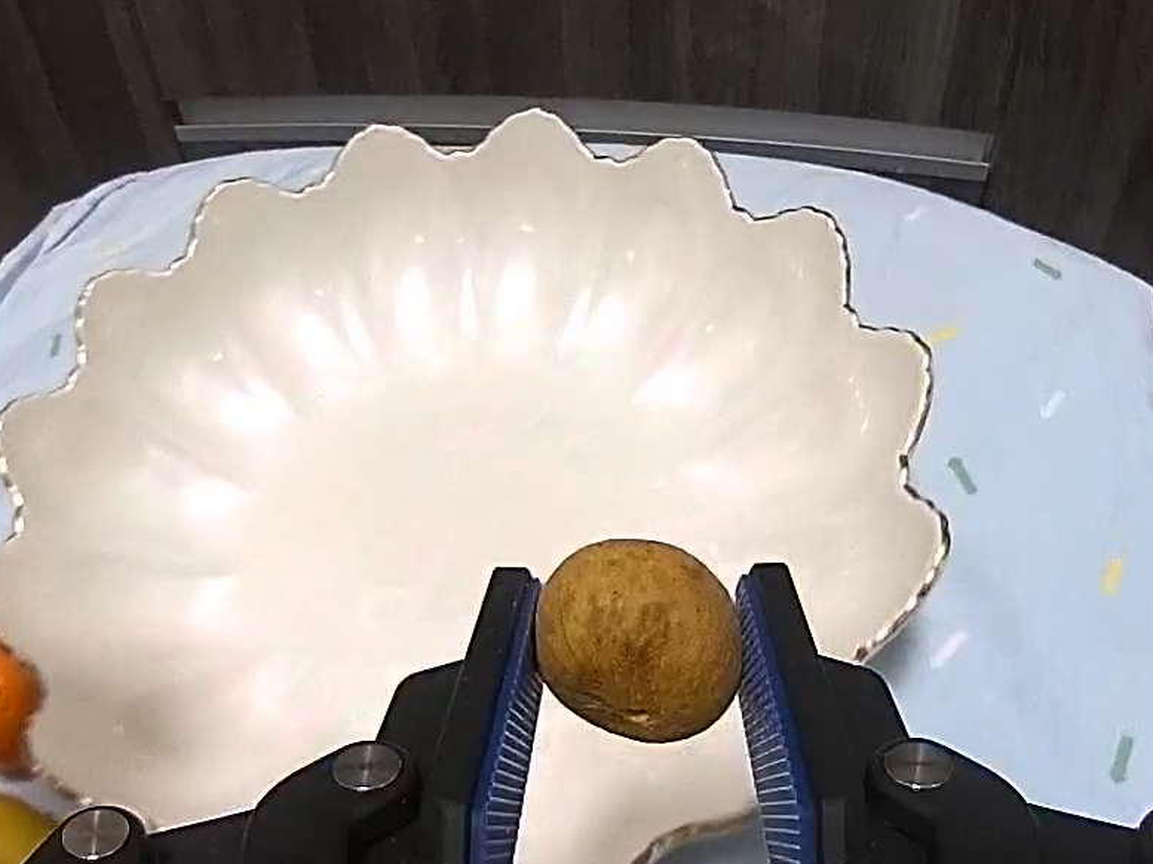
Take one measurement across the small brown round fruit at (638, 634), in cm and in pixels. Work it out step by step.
Physical span ≈ 2.6 cm
Opposite edges: (638, 539), (638, 741)
Apparent span = 741 - 539 = 202 px
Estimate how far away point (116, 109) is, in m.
0.616
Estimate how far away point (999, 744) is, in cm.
23.2
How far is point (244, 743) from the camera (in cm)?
23.3
